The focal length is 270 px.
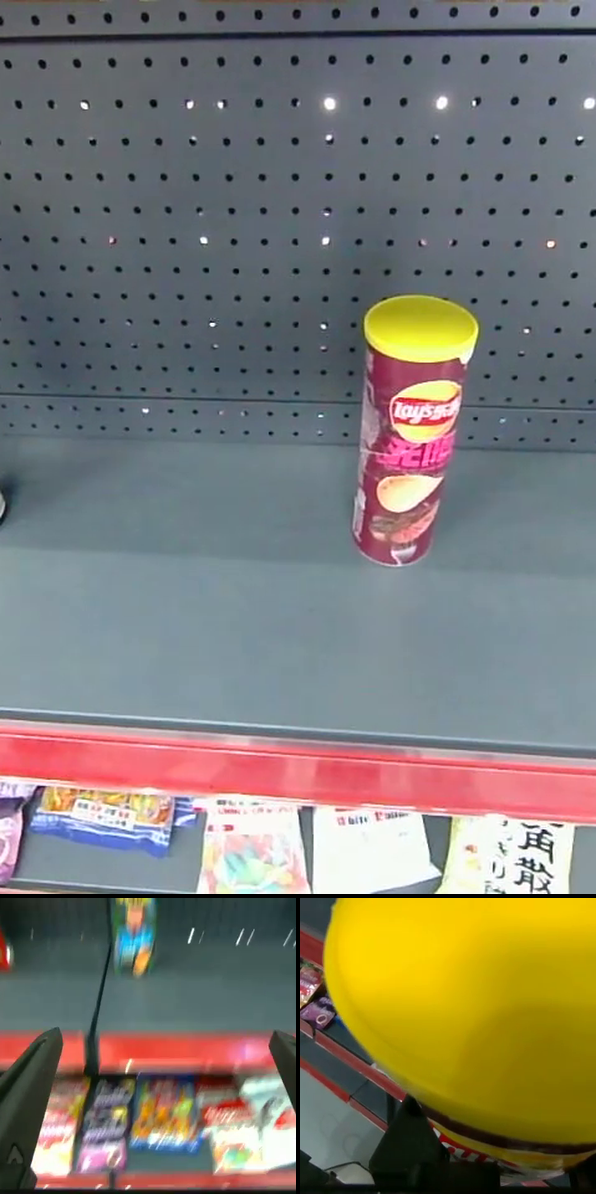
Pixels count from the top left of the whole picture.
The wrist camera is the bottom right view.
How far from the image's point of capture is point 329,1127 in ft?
3.957

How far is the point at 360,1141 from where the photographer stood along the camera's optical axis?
1.159 metres

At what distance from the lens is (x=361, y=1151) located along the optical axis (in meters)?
1.140

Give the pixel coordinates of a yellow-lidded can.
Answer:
(538, 1013)

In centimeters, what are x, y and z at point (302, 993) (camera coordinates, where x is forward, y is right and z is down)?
(93.4, -46.5, -17.1)

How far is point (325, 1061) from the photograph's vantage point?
4.170 ft

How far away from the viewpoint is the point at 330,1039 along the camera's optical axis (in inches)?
33.03

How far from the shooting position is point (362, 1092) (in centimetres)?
117.5

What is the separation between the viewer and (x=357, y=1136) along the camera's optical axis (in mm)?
1171

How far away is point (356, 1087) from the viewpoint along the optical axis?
1.190 metres

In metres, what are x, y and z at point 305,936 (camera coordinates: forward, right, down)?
(0.411, -0.201, -0.155)
